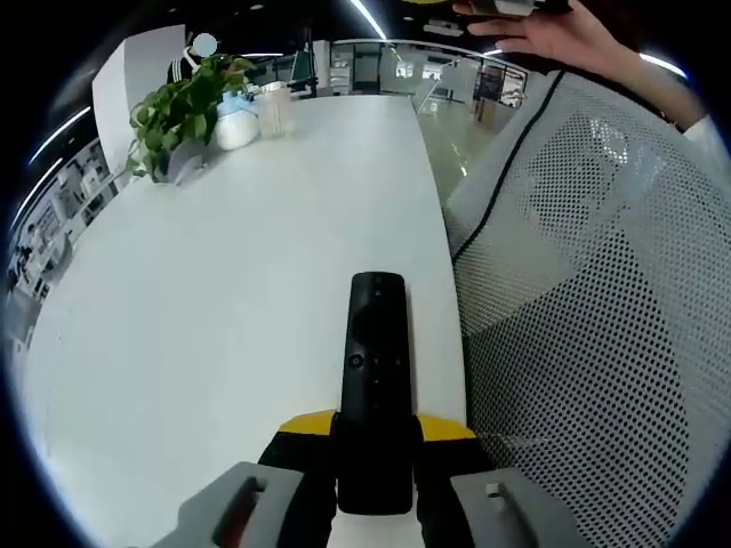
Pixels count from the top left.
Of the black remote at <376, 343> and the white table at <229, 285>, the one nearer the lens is the black remote.
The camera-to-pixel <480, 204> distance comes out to 199 millimeters.
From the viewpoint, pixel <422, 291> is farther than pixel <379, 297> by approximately 31 millimeters.
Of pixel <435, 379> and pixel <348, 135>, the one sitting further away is pixel <348, 135>.
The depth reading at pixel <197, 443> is 97 millimeters.
